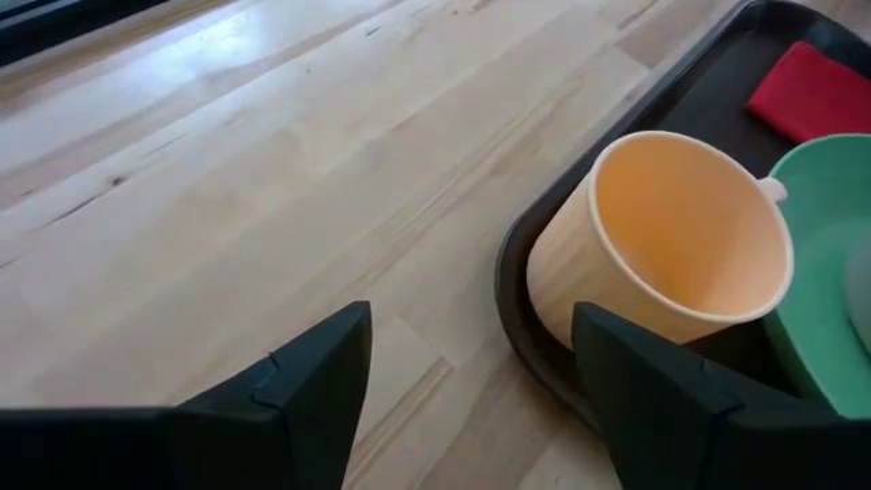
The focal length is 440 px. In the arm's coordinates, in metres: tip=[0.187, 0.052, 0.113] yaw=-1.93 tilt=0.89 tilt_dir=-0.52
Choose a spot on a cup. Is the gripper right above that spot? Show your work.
Cup: pixel (663, 245)
Spot straight below the gripper: (414, 413)
Error right in the picture: about 0.126 m
Error up in the picture: about 0.080 m
Picture right, in the arm's axes = (cos(yaw), sin(yaw)) = (cos(-1.93), sin(-1.93)) = (-0.352, -0.936)
Picture up, in the arm's axes = (-sin(yaw), cos(yaw)) = (0.936, -0.352)
Move = error right * picture right + error up * picture up = 0.126 * (-0.352, -0.936) + 0.080 * (0.936, -0.352) = (0.031, -0.146) m
New position = tip + move = (0.187, 0.052) + (0.031, -0.146) = (0.218, -0.094) m
Length of the move = sqrt(0.031^2 + (-0.146)^2) = 0.149 m
Lined up (within 0.02 m)? 0.149 >= 0.02, so no
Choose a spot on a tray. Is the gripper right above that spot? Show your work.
Tray: pixel (694, 102)
Spot straight below the gripper: (414, 413)
Error right in the picture: about 0.213 m
Error up in the picture: about 0.233 m
Picture right, in the arm's axes = (cos(yaw), sin(yaw)) = (cos(-1.93), sin(-1.93)) = (-0.352, -0.936)
Picture up, in the arm's axes = (-sin(yaw), cos(yaw)) = (0.936, -0.352)
Move = error right * picture right + error up * picture up = 0.213 * (-0.352, -0.936) + 0.233 * (0.936, -0.352) = (0.143, -0.281) m
New position = tip + move = (0.187, 0.052) + (0.143, -0.281) = (0.330, -0.229) m
Length of the move = sqrt(0.143^2 + (-0.281)^2) = 0.315 m
Lined up (within 0.02 m)? 0.315 >= 0.02, so no
